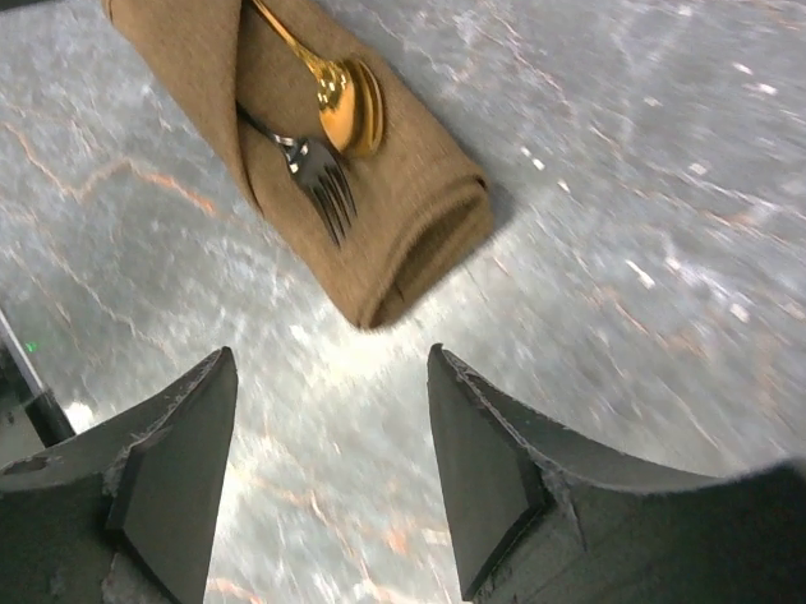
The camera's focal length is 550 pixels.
The approach depth from the fingertips to the brown napkin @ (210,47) is about 0.175 m.
Measured along the approach axis, the fingertips are short of the gold spoon @ (341,105) by 0.133 m.
The Euclidean distance from the gripper fingertips to the dark fork is 0.119 m.
The brown napkin lies to the gripper's left.
